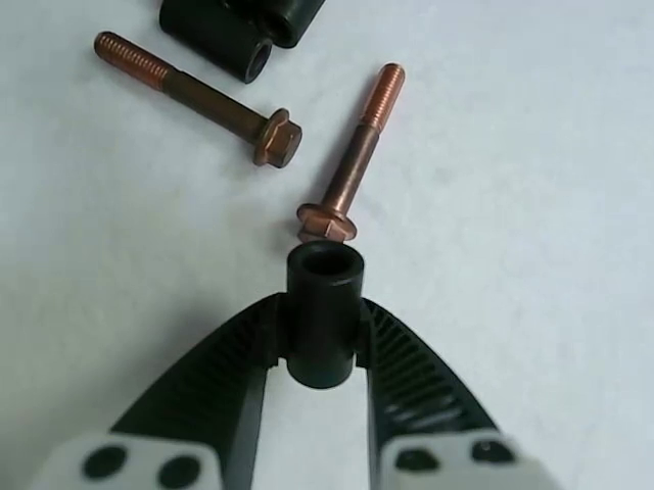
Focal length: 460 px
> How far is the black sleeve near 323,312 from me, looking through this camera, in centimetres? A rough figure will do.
About 12 cm.
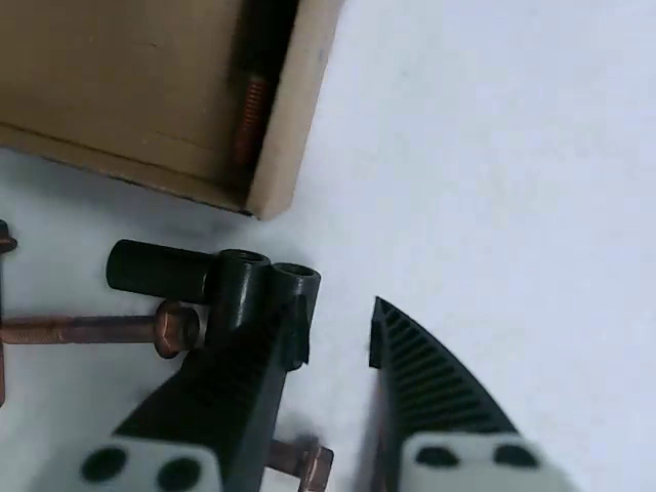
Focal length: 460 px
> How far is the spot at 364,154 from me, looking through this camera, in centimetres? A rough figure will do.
About 16 cm.
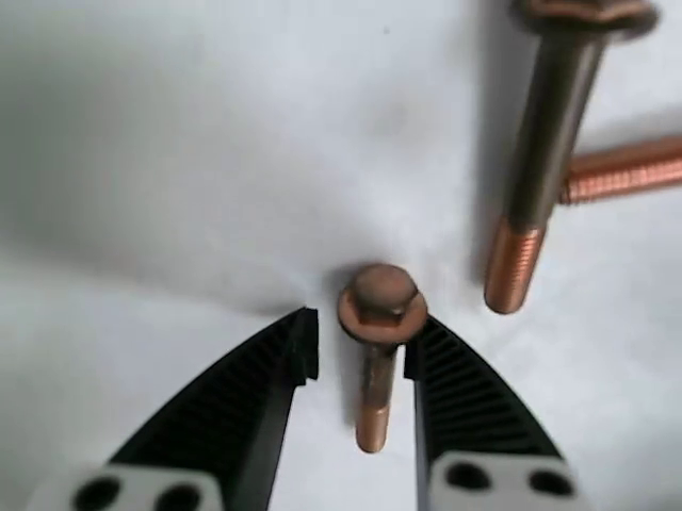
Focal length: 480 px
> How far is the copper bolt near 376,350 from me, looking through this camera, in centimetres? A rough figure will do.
About 13 cm.
